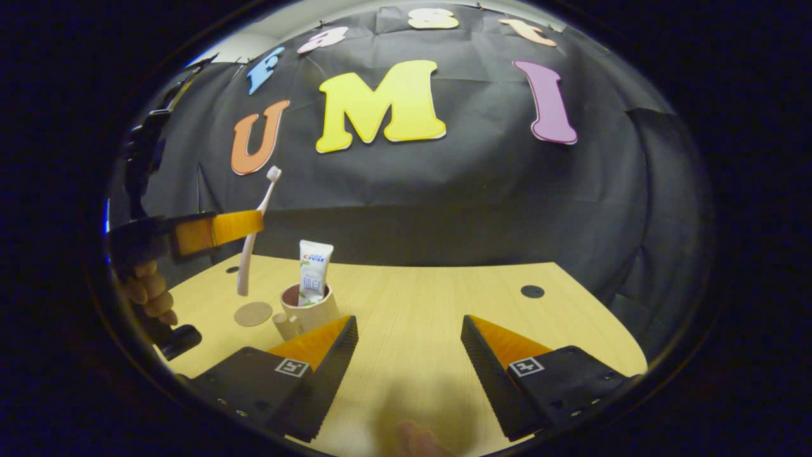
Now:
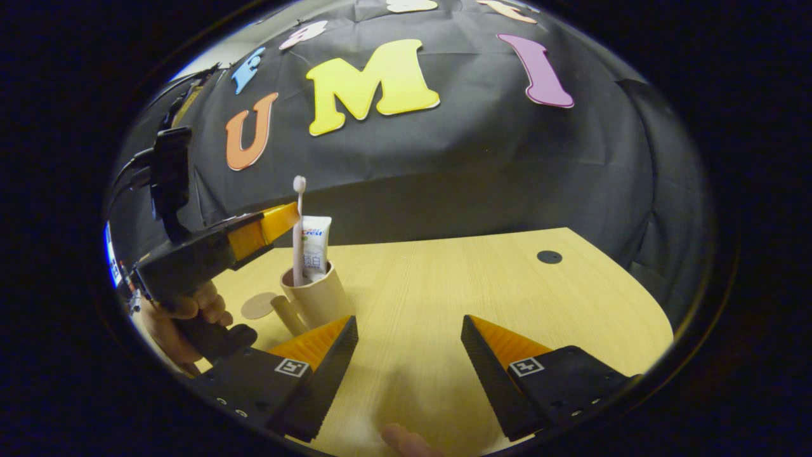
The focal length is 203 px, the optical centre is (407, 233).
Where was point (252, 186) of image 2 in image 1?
[252, 193]
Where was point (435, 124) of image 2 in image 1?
[439, 155]
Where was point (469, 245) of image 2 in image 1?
[458, 274]
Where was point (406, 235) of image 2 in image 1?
[399, 260]
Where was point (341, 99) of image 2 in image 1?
[350, 119]
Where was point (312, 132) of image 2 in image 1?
[318, 148]
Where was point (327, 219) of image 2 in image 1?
[330, 247]
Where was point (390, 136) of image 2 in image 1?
[394, 163]
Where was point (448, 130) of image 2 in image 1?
[451, 163]
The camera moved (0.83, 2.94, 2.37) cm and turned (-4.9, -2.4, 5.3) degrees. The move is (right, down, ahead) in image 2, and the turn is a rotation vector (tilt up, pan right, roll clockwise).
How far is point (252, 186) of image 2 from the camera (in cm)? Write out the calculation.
Match in image 1: (252, 193)
Lens distortion: too large to triangulate
Estimated depth ≈ 53.8 cm
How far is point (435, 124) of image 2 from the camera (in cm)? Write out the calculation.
Match in image 1: (439, 155)
Lens distortion: too large to triangulate
Estimated depth ≈ 38.7 cm
